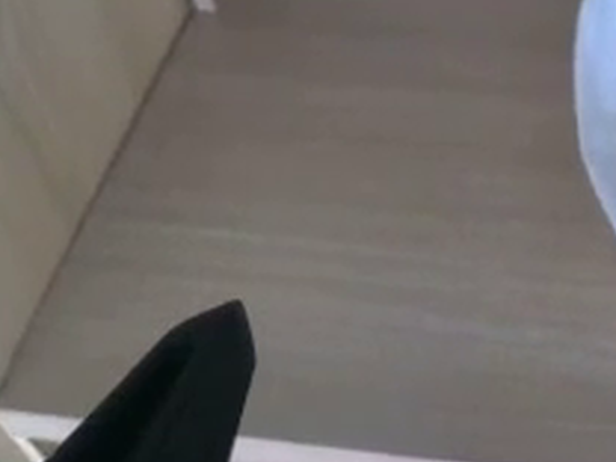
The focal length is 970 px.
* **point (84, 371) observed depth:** 0.552 metres
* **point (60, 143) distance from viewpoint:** 0.602 metres
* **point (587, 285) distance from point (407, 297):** 0.101 metres
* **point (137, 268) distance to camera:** 0.596 metres
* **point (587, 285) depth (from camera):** 0.531 metres
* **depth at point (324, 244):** 0.584 metres
